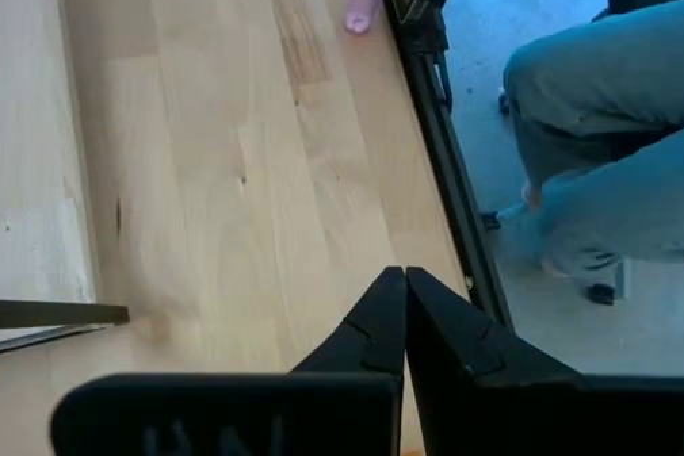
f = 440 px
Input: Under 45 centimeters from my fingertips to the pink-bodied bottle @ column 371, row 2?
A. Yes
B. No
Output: A
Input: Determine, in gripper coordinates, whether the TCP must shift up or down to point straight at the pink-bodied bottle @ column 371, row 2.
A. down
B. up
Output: B
